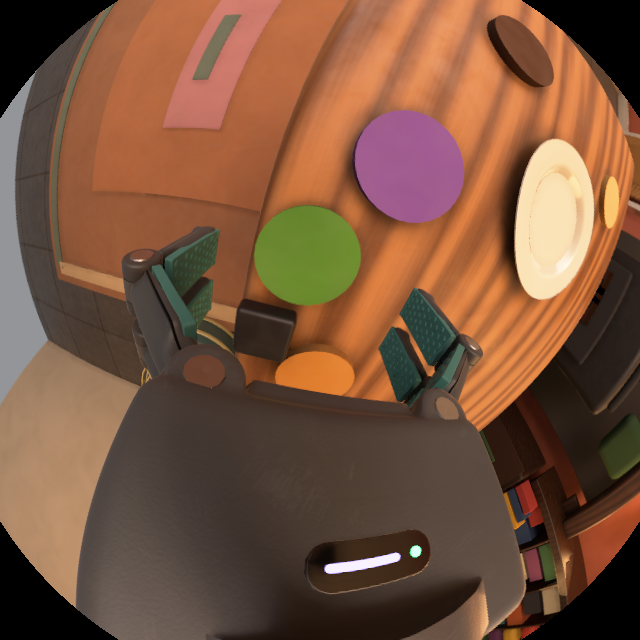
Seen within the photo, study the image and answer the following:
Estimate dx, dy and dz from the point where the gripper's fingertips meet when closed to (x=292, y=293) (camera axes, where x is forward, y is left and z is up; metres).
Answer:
(0.066, 0.018, 0.009)

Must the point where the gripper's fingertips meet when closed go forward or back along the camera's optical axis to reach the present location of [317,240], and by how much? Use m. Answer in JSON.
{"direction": "forward", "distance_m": 0.040}

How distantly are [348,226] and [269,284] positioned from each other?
0.081m

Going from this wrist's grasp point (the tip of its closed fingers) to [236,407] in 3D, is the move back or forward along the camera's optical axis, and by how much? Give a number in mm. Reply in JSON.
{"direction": "back", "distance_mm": 96}

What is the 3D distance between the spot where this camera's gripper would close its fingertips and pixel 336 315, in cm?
9.1

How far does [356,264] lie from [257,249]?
81 mm

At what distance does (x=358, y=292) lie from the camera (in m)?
0.203

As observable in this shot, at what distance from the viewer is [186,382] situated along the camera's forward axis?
0.108 feet

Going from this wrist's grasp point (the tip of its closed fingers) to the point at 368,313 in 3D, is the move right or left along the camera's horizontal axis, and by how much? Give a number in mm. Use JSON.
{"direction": "right", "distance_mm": 52}

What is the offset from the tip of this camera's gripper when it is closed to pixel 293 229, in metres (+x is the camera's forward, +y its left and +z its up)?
(0.034, 0.014, 0.055)

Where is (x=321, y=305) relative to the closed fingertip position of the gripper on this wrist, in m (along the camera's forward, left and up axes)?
(0.081, -0.007, 0.000)

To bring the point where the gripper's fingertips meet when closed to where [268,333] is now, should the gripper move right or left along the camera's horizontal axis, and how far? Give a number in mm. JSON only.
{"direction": "left", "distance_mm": 40}

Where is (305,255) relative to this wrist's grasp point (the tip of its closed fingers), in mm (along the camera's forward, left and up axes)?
(46, 6, 37)

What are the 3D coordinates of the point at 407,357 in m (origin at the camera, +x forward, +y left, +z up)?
(0.119, -0.049, -0.021)

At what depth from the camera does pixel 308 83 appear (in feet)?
0.341

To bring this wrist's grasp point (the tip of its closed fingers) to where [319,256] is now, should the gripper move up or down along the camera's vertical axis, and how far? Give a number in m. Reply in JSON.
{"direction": "up", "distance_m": 0.037}

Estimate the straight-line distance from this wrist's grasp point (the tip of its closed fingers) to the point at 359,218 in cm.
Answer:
8.4

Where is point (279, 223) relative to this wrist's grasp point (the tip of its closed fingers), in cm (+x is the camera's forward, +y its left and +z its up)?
(3.1, 2.5, 5.9)

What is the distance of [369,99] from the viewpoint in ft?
0.355

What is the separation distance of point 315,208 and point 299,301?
0.266 ft
